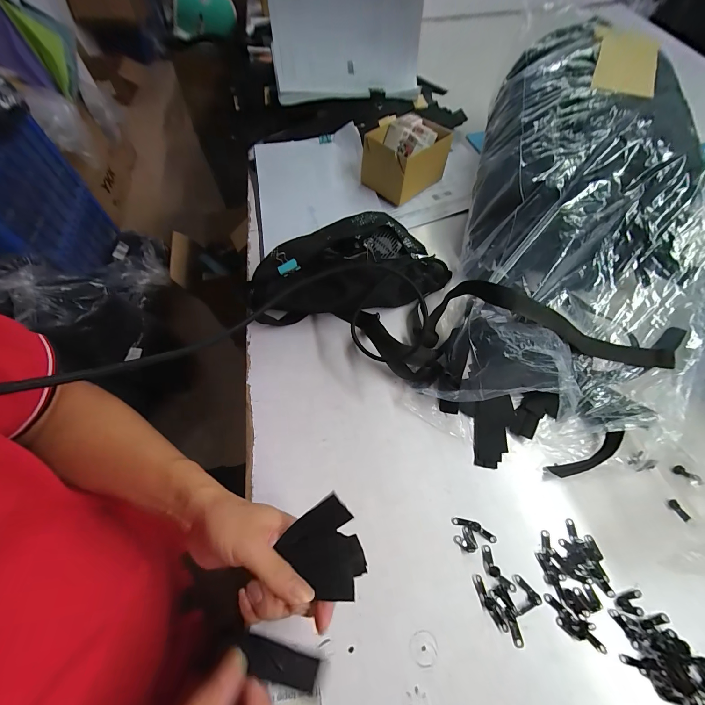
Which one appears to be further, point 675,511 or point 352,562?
point 675,511

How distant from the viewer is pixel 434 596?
1.026 feet

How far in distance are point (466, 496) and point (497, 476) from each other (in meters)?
0.044

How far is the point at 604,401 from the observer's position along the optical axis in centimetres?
36.1

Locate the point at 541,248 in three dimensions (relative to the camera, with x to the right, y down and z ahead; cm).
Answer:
(23.8, -13.1, 40.3)

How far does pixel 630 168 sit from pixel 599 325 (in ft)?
0.638

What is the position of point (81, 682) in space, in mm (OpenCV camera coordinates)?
(-206, 251, 243)

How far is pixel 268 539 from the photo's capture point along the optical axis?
0.869 feet

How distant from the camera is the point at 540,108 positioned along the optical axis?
17.54 inches

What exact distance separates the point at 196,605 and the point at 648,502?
511mm

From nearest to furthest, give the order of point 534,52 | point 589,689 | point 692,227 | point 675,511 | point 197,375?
point 589,689 → point 675,511 → point 692,227 → point 534,52 → point 197,375

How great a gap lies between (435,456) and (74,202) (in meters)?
1.712

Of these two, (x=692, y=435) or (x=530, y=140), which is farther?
(x=530, y=140)

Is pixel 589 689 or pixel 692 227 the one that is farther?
pixel 692 227

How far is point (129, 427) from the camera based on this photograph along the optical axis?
32.7 cm

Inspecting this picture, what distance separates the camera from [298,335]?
456 mm

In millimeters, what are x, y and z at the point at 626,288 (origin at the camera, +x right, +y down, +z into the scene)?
(342, -80, 399)

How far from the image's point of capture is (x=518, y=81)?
0.516 metres

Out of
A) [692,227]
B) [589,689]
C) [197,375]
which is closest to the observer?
[589,689]

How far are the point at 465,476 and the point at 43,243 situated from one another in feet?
5.154

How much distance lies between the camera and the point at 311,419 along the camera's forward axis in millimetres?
399

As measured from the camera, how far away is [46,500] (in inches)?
11.20

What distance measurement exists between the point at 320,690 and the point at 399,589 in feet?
0.338
